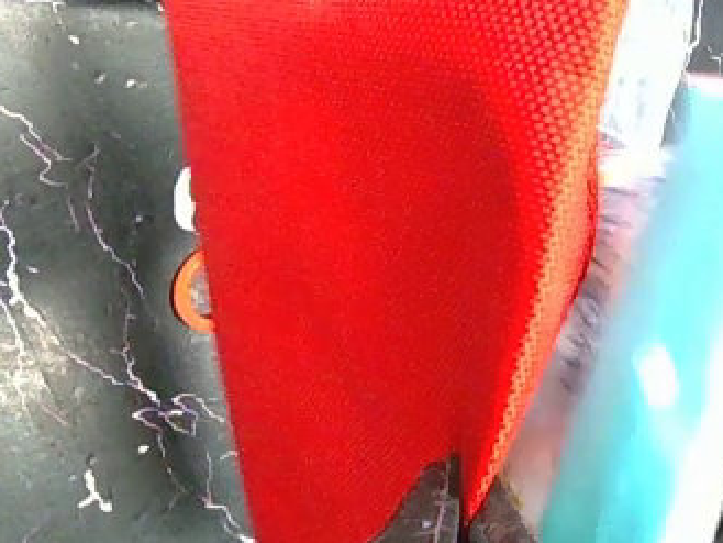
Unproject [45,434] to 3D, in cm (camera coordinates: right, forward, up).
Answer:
(-9.4, 26.6, -4.9)

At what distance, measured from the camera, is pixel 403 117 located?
5.07 inches

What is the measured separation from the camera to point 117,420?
276 millimetres

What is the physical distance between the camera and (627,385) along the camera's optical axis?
11.7 centimetres

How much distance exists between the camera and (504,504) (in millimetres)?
118

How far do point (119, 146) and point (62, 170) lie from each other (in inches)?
0.68

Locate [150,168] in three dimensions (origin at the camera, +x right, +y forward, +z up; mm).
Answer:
(-61, 271, 30)

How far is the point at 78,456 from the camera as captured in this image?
272 millimetres

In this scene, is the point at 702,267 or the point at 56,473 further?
the point at 56,473

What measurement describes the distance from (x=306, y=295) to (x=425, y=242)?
32mm

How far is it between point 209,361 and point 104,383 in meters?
0.033

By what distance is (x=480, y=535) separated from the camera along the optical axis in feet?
0.348

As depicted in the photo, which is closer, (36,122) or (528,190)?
(528,190)

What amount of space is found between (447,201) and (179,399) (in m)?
0.181

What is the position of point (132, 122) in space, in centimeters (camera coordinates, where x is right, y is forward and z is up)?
(-6.5, 26.7, 4.2)

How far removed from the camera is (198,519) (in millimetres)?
294

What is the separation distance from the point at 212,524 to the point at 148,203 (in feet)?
0.360

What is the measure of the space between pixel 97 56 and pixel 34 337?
0.082m

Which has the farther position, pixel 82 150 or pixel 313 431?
pixel 82 150

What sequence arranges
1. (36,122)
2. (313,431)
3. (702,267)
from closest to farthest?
1. (702,267)
2. (313,431)
3. (36,122)

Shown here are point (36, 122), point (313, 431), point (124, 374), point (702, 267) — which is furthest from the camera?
point (124, 374)

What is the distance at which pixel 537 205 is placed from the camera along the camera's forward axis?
0.113 metres

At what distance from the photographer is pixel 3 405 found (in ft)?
0.851
